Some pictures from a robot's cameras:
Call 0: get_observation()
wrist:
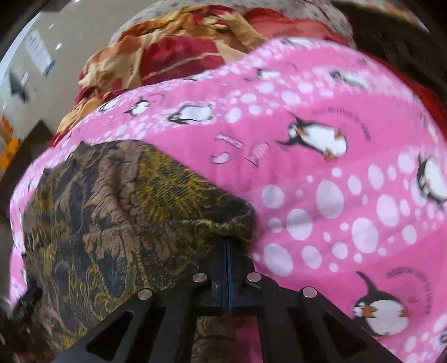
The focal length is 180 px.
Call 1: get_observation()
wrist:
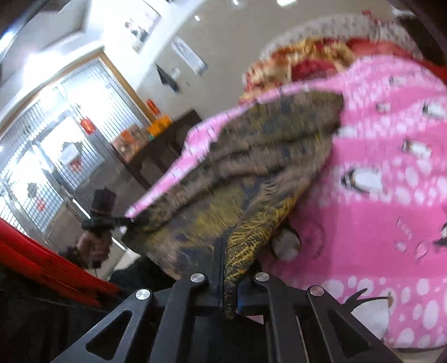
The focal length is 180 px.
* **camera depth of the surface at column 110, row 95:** 2038 millimetres
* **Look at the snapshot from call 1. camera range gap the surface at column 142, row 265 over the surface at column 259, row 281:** 307 millimetres
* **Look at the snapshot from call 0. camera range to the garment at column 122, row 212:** 113 millimetres
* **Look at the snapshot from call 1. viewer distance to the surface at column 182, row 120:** 1959 millimetres
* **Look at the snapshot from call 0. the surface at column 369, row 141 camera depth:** 93 millimetres
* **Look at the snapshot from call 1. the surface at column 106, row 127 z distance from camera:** 2034 millimetres
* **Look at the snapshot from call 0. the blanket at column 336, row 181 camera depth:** 95 millimetres
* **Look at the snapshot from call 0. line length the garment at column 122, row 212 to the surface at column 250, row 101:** 156 millimetres
